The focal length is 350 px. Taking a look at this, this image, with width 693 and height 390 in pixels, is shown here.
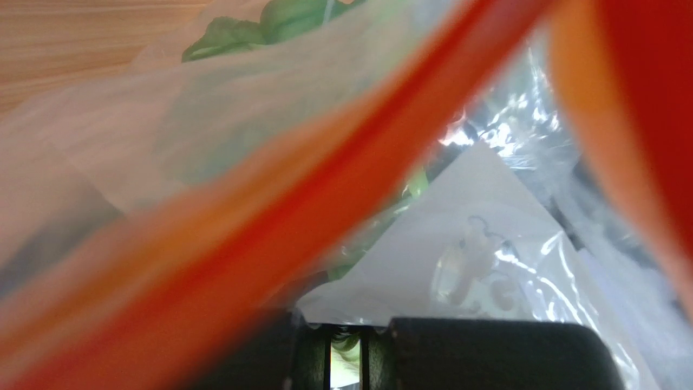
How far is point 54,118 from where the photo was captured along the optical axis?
20.2cm

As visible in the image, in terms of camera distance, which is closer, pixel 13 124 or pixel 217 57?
pixel 13 124

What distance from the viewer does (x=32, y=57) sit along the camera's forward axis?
18.9 cm

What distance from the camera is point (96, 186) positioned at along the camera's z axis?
227mm

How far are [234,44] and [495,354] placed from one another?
11.30 inches

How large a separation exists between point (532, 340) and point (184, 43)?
0.908 feet

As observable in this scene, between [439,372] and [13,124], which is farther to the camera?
[13,124]

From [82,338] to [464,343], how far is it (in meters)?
0.278

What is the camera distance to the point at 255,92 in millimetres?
271

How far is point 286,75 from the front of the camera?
0.278m

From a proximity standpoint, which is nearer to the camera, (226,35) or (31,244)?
(31,244)

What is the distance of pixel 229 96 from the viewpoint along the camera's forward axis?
10.42 inches

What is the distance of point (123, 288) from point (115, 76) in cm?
13.8

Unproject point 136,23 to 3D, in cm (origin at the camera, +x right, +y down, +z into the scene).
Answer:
(-13.5, -11.0, 21.9)

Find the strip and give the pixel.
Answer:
(309, 187)

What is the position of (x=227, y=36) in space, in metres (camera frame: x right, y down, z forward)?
(-0.093, -0.121, 0.261)

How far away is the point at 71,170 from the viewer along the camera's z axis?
0.214 meters

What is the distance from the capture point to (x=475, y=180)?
0.271 metres
